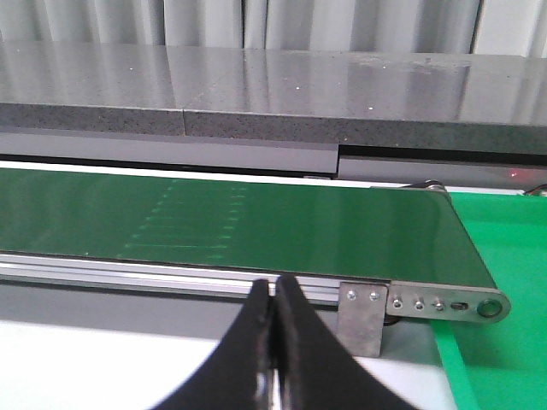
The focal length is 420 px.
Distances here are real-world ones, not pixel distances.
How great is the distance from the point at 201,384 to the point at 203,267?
0.818ft

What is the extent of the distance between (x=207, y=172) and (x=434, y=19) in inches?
33.31

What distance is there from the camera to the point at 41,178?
0.446m

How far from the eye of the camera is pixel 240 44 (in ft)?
3.949

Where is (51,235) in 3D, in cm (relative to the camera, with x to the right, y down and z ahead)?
(-18.0, 3.3, 34.9)

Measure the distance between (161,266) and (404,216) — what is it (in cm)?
21.5

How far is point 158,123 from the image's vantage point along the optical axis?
597mm

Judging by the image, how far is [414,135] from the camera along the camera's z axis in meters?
0.559

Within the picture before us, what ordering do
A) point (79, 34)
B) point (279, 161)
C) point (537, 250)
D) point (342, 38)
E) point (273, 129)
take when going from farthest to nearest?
point (79, 34) > point (342, 38) > point (279, 161) > point (273, 129) > point (537, 250)

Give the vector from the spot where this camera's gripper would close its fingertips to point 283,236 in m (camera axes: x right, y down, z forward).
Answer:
(0.007, 0.002, 0.233)

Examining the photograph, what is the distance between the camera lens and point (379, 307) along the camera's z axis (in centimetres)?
30.3

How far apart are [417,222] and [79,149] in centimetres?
51.3

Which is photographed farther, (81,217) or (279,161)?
(279,161)

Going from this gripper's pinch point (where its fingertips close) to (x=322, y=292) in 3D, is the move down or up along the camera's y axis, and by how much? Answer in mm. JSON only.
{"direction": "down", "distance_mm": 39}

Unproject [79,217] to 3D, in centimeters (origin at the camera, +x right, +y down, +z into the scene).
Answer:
(-17.0, 2.0, 37.5)

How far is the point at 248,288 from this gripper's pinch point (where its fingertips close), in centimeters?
20.1

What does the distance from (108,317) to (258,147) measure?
1.068 ft

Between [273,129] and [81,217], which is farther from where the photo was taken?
[273,129]

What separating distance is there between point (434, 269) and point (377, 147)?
0.318 m

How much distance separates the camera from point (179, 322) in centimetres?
35.9

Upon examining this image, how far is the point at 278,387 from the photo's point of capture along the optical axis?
106 mm

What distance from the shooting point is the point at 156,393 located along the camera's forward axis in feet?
0.978

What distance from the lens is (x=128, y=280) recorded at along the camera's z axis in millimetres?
324

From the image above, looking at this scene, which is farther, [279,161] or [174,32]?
[174,32]

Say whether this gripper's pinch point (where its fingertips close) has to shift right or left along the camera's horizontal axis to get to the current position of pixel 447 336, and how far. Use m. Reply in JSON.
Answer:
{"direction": "right", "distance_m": 0.124}

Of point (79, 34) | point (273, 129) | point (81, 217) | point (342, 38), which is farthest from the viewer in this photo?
point (79, 34)

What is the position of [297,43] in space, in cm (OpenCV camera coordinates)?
(7.7, -43.0, 119.6)
